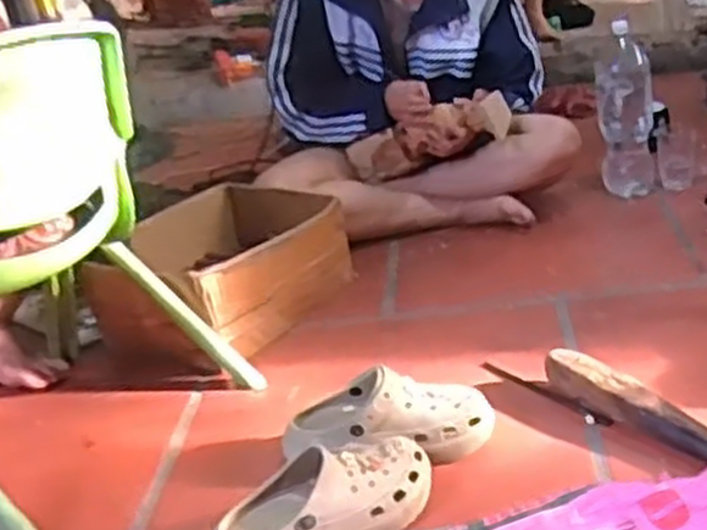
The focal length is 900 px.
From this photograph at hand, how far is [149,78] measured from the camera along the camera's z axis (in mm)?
2872

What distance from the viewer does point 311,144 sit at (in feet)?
5.855

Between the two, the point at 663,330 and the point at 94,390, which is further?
the point at 94,390

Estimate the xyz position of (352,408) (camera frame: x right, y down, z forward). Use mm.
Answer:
(5, 169, 1087)

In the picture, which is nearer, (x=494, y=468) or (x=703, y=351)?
(x=494, y=468)

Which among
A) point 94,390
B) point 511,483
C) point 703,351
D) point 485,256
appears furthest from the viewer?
point 485,256

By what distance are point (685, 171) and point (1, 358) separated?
118.8 centimetres

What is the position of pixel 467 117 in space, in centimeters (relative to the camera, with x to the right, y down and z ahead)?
(20.4, -25.6, 159.9)

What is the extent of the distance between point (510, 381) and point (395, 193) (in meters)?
0.602

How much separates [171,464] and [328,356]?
288 mm

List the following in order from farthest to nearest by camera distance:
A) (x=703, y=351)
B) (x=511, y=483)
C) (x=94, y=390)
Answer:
(x=94, y=390)
(x=703, y=351)
(x=511, y=483)

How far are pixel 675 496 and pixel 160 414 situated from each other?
27.50 inches

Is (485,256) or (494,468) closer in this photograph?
(494,468)

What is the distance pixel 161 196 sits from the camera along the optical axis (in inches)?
81.47

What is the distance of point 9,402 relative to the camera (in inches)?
54.00

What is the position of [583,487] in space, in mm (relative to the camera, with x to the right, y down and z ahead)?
(248, 244, 951)

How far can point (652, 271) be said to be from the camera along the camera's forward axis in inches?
55.30

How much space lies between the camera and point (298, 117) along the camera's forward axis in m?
1.773

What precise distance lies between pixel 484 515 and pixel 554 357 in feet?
0.845

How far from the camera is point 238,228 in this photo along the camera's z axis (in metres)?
1.613

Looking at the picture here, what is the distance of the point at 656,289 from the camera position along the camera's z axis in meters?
1.358

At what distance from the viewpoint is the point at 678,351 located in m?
1.198

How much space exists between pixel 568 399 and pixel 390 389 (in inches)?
9.34
